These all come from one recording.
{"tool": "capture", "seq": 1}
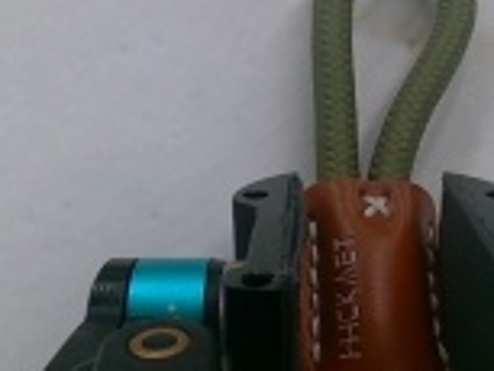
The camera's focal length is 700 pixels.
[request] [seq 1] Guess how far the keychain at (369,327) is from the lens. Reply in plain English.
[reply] The estimated depth of the keychain at (369,327) from the camera is 8 centimeters.
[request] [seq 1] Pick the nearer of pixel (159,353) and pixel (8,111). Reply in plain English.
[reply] Of pixel (159,353) and pixel (8,111), nearest the camera position is pixel (159,353).
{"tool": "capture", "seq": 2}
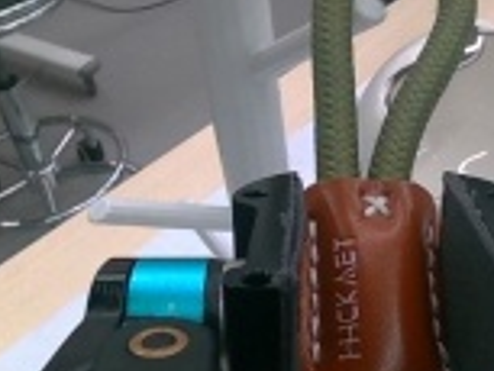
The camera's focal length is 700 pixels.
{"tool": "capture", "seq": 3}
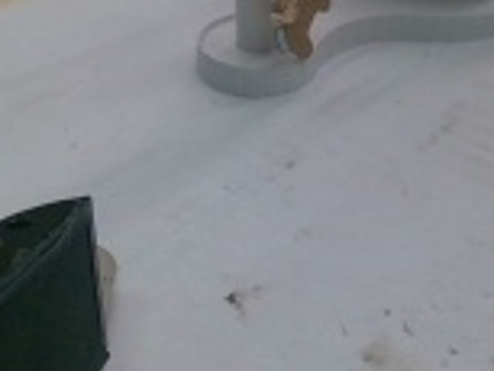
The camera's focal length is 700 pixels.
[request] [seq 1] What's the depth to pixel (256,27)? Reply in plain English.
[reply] Pixel (256,27) lies at roughly 14 centimeters from the camera.
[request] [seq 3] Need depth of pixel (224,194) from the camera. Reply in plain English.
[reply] The distance from the camera to pixel (224,194) comes out to 28 centimeters.
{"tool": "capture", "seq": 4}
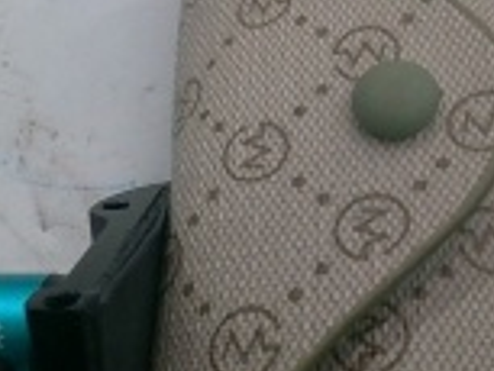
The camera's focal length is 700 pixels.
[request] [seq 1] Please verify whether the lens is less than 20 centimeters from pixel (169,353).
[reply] yes
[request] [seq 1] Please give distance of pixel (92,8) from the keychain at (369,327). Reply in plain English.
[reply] Pixel (92,8) and the keychain at (369,327) sit about 9 centimeters from each other.
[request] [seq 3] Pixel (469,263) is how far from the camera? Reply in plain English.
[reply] Pixel (469,263) sits 25 centimeters from the camera.
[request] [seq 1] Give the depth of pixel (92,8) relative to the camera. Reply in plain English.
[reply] Pixel (92,8) lies at roughly 15 centimeters from the camera.
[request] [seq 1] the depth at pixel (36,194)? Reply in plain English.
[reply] Along the camera's viewing axis, pixel (36,194) is 13 centimeters out.
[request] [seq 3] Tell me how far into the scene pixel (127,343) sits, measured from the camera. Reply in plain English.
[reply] The distance from the camera to pixel (127,343) comes out to 22 centimeters.
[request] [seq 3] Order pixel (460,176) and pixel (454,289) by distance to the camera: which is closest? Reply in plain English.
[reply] Weighing pixel (460,176) against pixel (454,289) for camera distance, the nearer is pixel (454,289).
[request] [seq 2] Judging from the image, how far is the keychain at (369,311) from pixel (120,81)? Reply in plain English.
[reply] From the keychain at (369,311) to pixel (120,81) it is 173 centimeters.
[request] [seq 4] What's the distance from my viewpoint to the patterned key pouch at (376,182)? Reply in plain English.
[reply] Measured from the camera, the patterned key pouch at (376,182) is 8 centimeters away.
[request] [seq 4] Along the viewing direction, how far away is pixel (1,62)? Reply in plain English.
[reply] Pixel (1,62) has a depth from the camera of 14 centimeters.
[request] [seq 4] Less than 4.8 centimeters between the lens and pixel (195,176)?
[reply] no
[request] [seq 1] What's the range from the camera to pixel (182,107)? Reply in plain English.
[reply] Along the camera's viewing axis, pixel (182,107) is 13 centimeters out.
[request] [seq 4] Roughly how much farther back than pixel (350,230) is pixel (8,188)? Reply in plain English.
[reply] Subtracting the depth of pixel (350,230) from that of pixel (8,188) gives 5 centimeters.
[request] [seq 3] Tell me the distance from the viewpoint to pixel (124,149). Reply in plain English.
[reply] The distance from the camera to pixel (124,149) comes out to 30 centimeters.
